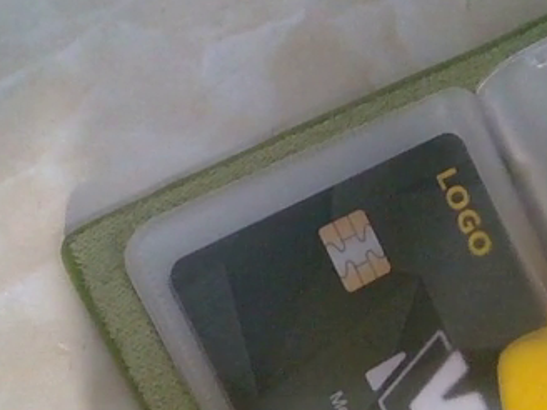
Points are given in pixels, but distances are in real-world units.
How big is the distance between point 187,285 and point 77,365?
20 mm

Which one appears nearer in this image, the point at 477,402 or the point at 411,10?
the point at 477,402

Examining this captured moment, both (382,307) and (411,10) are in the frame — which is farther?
(411,10)

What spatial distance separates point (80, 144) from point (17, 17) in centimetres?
2.2

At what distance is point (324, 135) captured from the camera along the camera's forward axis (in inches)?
4.45

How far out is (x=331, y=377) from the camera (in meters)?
0.094

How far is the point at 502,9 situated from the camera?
133mm

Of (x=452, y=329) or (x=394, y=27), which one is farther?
(x=394, y=27)

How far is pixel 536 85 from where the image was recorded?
0.120 m

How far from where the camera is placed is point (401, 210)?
0.103 m

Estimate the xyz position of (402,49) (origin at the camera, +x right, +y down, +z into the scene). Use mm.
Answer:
(24, -28, 123)

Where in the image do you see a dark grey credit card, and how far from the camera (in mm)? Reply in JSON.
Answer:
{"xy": [312, 295], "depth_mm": 96}

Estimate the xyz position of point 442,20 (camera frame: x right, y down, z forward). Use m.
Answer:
(0.032, -0.034, 0.128)

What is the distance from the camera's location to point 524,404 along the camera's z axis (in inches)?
3.24

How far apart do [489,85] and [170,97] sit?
2.29 inches

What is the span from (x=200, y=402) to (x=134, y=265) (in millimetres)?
23

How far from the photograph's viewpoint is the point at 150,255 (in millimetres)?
99

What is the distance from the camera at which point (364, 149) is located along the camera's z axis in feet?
0.349
